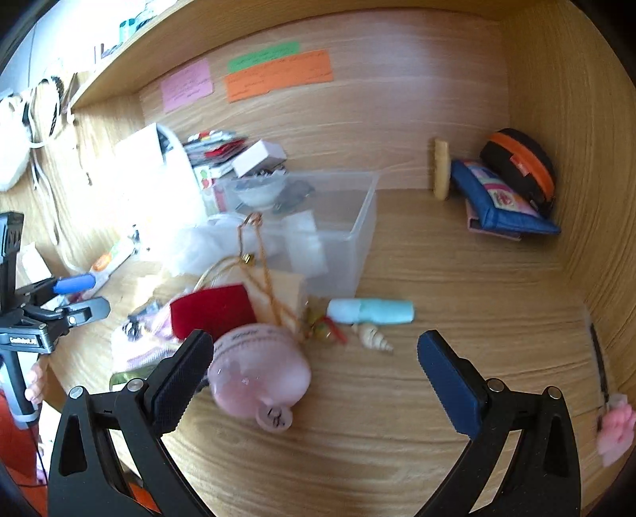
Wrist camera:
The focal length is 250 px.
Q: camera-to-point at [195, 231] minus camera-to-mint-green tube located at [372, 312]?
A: Around 4.1 cm, I think.
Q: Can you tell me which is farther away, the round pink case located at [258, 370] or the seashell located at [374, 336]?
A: the seashell
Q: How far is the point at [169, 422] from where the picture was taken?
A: Estimated at 5.7 cm.
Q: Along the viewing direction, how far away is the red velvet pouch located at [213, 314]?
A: 14.4 cm, roughly.
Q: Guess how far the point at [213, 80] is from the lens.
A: Looks like 36.0 cm.
